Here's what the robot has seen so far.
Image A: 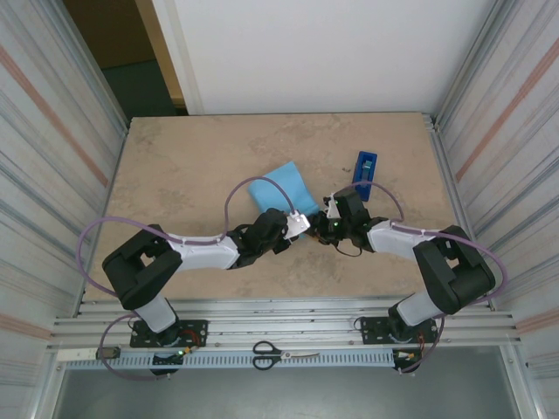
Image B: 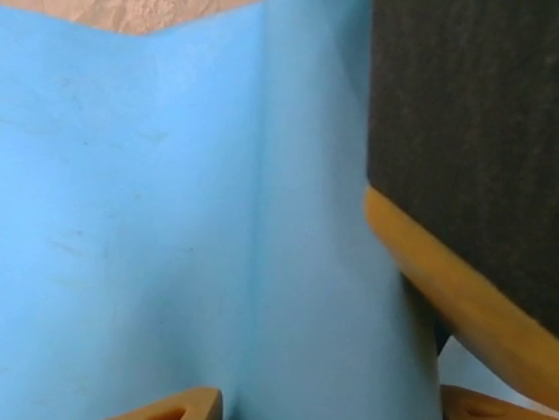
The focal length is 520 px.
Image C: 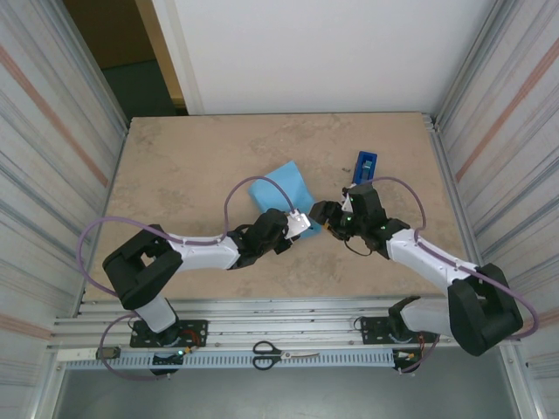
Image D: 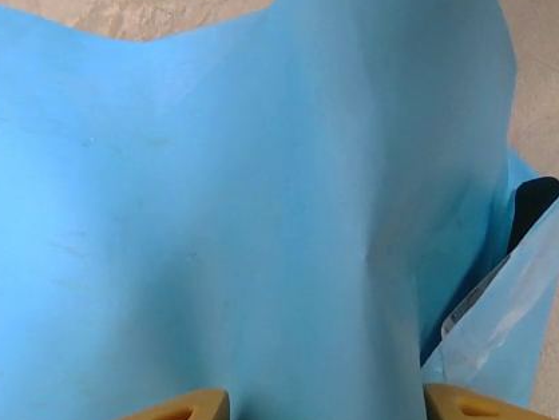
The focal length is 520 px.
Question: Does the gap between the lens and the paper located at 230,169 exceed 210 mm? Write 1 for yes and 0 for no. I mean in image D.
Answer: 0

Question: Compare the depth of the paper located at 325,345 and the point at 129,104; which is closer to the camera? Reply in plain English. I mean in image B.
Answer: That's the paper located at 325,345.

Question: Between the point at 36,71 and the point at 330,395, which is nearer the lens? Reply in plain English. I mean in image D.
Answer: Looks like the point at 330,395.

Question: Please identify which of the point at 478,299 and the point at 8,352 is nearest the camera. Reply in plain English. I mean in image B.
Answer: The point at 478,299 is nearer.

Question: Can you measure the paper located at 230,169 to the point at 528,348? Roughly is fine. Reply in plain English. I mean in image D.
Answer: I'd say 92 mm.

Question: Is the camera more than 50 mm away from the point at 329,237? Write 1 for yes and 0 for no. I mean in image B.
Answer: 1

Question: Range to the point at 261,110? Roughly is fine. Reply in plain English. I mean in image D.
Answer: That's 109 mm.

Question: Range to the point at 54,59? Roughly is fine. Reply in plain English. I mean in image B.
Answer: 130 mm.

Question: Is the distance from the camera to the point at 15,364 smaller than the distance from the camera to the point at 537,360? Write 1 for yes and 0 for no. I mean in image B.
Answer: 0

